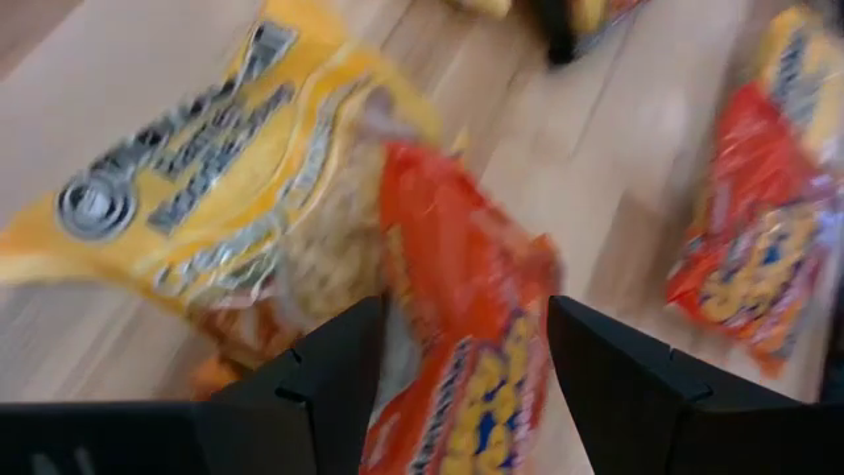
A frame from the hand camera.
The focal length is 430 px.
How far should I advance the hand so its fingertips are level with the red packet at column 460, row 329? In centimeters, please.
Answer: It's 2.5 centimeters.
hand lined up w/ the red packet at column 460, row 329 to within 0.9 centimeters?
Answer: no
